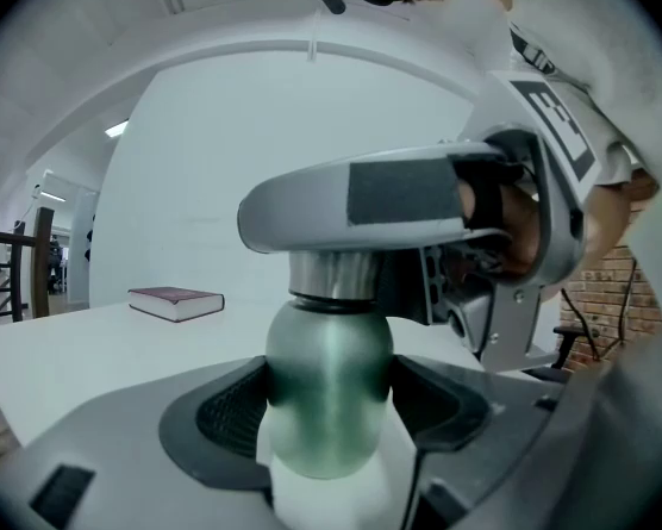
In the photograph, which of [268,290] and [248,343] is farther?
[268,290]

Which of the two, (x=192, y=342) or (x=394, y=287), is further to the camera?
(x=192, y=342)

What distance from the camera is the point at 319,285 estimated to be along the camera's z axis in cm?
7.2

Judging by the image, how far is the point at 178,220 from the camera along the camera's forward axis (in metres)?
0.556

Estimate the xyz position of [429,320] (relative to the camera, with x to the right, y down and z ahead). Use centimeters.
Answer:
(7.7, 4.4, 12.7)

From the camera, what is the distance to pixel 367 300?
3.01 inches

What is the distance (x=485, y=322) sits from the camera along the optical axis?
75 millimetres

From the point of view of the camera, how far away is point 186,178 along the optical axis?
56.5 cm

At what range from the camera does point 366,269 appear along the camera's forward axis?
2.87 inches

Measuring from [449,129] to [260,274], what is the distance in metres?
1.218

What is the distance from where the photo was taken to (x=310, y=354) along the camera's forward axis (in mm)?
68

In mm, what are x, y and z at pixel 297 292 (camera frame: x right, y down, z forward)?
(-15, 12, 78)

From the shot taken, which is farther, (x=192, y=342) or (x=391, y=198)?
(x=192, y=342)

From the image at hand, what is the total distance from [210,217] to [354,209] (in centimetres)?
70.8

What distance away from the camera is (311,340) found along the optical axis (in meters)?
0.069

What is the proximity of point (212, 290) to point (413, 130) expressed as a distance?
1.127 m
